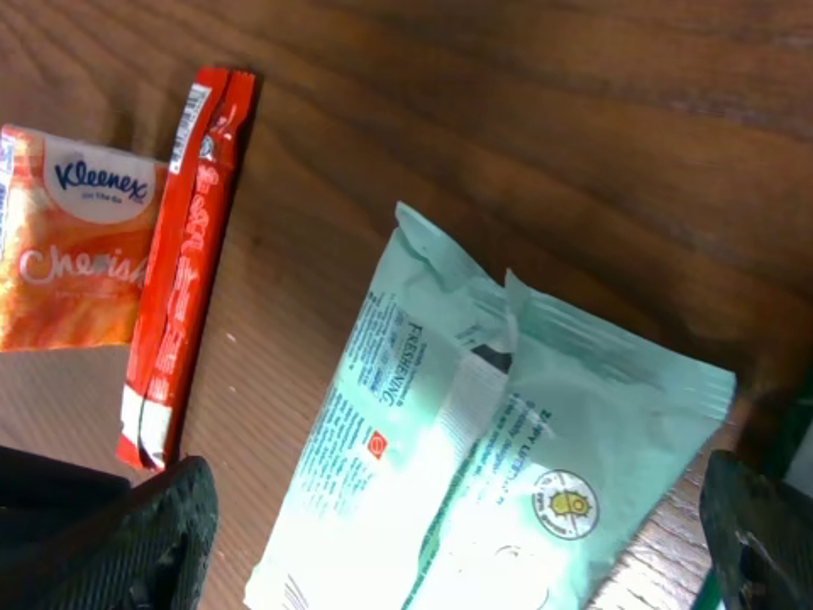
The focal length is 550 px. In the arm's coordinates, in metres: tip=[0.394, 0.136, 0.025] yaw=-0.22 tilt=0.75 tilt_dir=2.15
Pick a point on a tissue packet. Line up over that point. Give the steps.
Tissue packet: at (75, 204)
Going straight down, the gripper lands at: (491, 485)
Error right in the image: about -0.152 m
Error up in the image: about 0.073 m
Image right, in the arm's axes = (cos(yaw), sin(yaw)) = (cos(-0.22), sin(-0.22)) = (0.976, -0.218)
Image up, in the arm's axes = (-sin(yaw), cos(yaw)) = (0.218, 0.976)
Move = error right * image right + error up * image up = -0.152 * (0.976, -0.218) + 0.073 * (0.218, 0.976) = (-0.132, 0.104) m
Target = tip + move = (0.394, 0.136) + (-0.132, 0.104) = (0.262, 0.240) m
Length of the move = sqrt((-0.132)^2 + 0.104^2) = 0.168 m
Lined up to begin with (within 0.02 m)? 0.168 >= 0.02, so no
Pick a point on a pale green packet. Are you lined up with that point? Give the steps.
Pale green packet: at (417, 382)
Going straight down, the gripper lands at: (491, 485)
Error right in the image: about -0.017 m
Error up in the image: about 0.019 m
Image right, in the arm's axes = (cos(yaw), sin(yaw)) = (cos(-0.22), sin(-0.22)) = (0.976, -0.218)
Image up, in the arm's axes = (-sin(yaw), cos(yaw)) = (0.218, 0.976)
Move = error right * image right + error up * image up = -0.017 * (0.976, -0.218) + 0.019 * (0.218, 0.976) = (-0.012, 0.022) m
Target = tip + move = (0.394, 0.136) + (-0.012, 0.022) = (0.382, 0.158) m
Length of the move = sqrt((-0.012)^2 + 0.022^2) = 0.025 m
Lined up (within 0.02 m)? 0.025 >= 0.02, so no
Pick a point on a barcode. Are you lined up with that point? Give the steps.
Barcode: at (200, 92)
Going straight down, the gripper lands at: (491, 485)
Error right in the image: about -0.125 m
Error up in the image: about 0.114 m
Image right, in the arm's axes = (cos(yaw), sin(yaw)) = (cos(-0.22), sin(-0.22)) = (0.976, -0.218)
Image up, in the arm's axes = (-sin(yaw), cos(yaw)) = (0.218, 0.976)
Move = error right * image right + error up * image up = -0.125 * (0.976, -0.218) + 0.114 * (0.218, 0.976) = (-0.097, 0.139) m
Target = tip + move = (0.394, 0.136) + (-0.097, 0.139) = (0.297, 0.275) m
Length of the move = sqrt((-0.097)^2 + 0.139^2) = 0.169 m
Lined up (within 0.02 m)? 0.169 >= 0.02, so no
